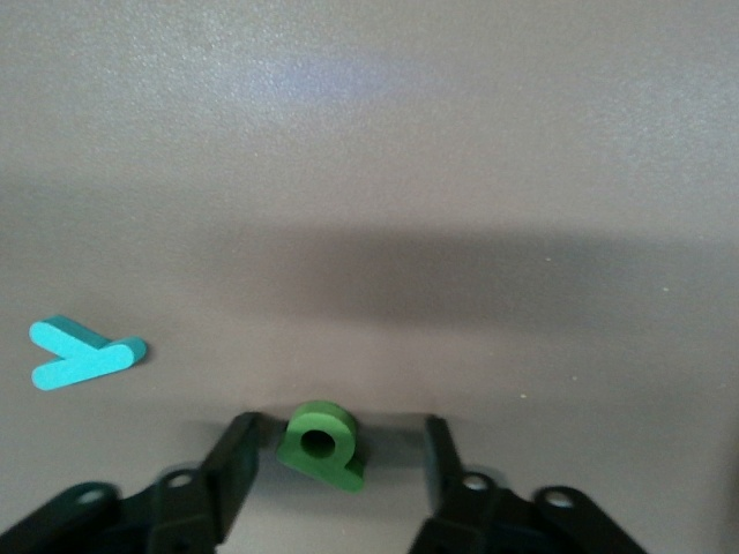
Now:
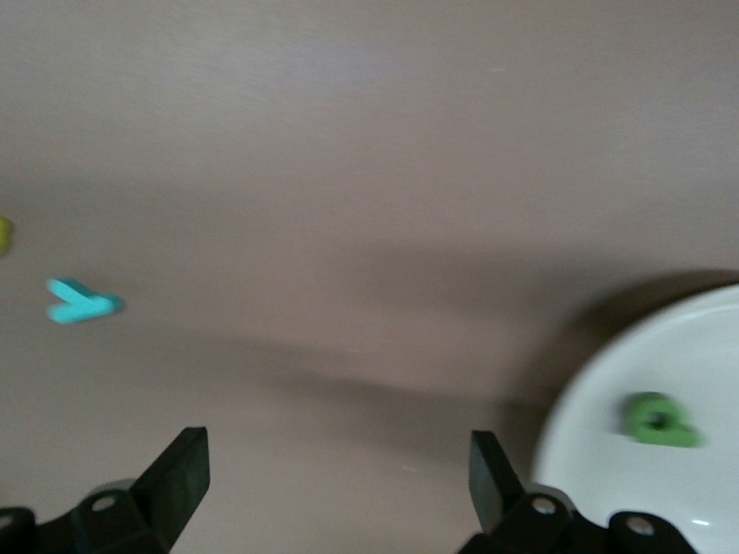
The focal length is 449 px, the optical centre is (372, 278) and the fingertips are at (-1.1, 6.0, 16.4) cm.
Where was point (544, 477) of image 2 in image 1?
out of view
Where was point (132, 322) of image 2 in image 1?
[168, 377]
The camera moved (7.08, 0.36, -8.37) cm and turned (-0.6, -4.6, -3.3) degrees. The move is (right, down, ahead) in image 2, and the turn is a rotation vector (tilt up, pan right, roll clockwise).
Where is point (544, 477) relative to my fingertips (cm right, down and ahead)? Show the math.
Match in image 1: out of view, so can't triangulate
Estimated depth ≈ 21.3 cm
Right of the camera ≈ 8.3 cm
Down from the camera ≈ 9.5 cm
Offset = (right, down, depth) - fingertips = (8.3, 9.5, 21.3) - (-1.1, 6.0, 16.4) = (9.4, 3.5, 4.9) cm
Would the fingertips close on that exact spot? no
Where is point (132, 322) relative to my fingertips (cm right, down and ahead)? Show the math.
Match in image 1: (168, 377)
Lens distortion: small
Corrected for the turn = (168, 377) rotated by (0.6, 4.6, 3.3) degrees = (205, 358)
Parallax in x = 205 - 132 = 73 px
Pixels from centre = 205 - 372 = -167 px
Depth = (focal length · move right - pixels from centre · move ahead) / parallax = (449 · 7.08 - (-167) · (-8.37)) / 73 = (3178.92 - 1397.79) / 73 = 1781.13 / 73 = 24.4 cm
Right of the camera ≈ -13.2 cm
Down from the camera ≈ 2.4 cm
Offset = (right, down, depth) - fingertips = (-13.2, 2.4, 24.4) - (-1.1, 6.0, 16.4) = (-12.1, -3.6, 8.0) cm
Would the fingertips close on that exact spot? no
